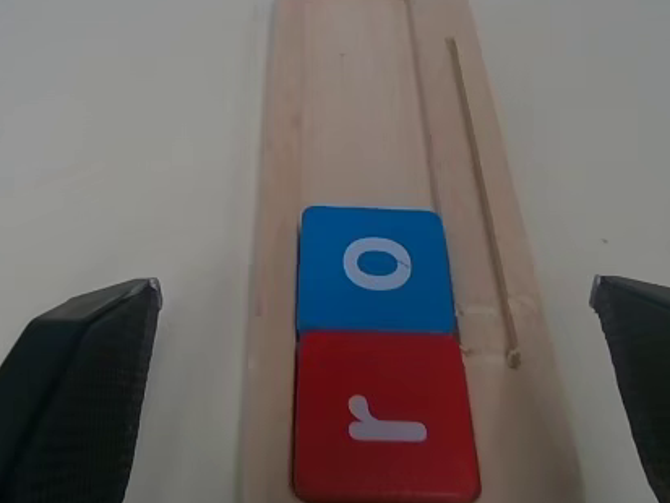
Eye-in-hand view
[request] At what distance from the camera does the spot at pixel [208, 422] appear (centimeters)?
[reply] approximately 11.4 centimeters
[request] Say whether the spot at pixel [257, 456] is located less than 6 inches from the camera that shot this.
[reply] yes
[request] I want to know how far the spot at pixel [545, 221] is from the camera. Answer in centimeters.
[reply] approximately 14.6 centimeters
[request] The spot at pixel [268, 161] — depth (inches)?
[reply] approximately 6.0 inches
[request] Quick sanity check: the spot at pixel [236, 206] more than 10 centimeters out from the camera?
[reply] yes
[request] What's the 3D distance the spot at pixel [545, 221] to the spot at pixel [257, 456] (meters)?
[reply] approximately 0.082 meters
